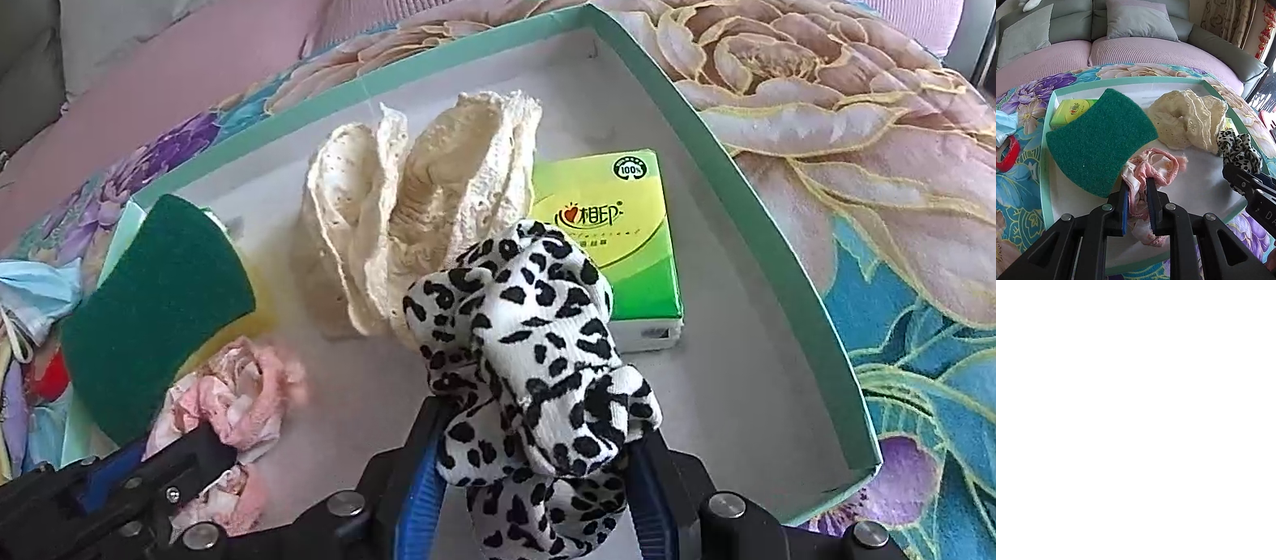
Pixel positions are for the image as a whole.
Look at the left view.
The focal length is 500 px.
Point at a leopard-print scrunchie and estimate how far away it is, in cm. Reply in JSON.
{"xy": [527, 348], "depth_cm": 9.5}
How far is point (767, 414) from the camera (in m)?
0.127
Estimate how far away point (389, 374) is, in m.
0.163
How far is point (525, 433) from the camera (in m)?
0.090
